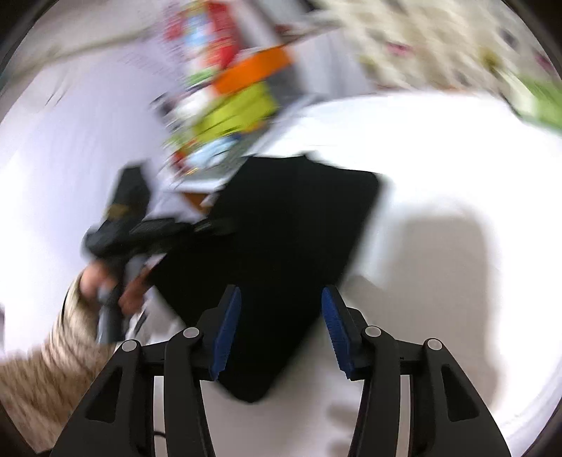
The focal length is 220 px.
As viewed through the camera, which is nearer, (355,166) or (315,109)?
(355,166)

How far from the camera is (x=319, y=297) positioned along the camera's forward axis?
0.15 meters

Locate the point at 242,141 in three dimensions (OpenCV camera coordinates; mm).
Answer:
(-90, -230, 487)

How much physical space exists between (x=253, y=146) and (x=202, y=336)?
512 mm

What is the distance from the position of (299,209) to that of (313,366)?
138 millimetres

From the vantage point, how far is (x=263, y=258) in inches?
7.42

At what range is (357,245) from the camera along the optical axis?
161 millimetres

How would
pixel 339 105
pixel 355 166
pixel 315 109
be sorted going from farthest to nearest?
pixel 315 109
pixel 339 105
pixel 355 166

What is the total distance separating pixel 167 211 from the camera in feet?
3.41

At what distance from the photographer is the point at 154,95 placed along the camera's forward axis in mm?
783

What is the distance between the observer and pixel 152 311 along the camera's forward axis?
0.842 feet

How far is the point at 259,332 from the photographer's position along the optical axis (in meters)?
0.15

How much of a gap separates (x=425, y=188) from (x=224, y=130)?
534 mm

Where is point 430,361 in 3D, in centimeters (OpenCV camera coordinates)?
(5.3, 4.4, 5.2)

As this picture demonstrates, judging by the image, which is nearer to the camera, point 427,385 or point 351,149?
point 427,385

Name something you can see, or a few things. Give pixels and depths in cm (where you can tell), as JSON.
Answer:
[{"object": "pants", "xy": [281, 253], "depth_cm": 18.4}, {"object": "pale knit sleeve", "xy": [53, 359]}]

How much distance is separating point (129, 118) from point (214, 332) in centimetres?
117.2

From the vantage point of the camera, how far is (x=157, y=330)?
0.736 ft
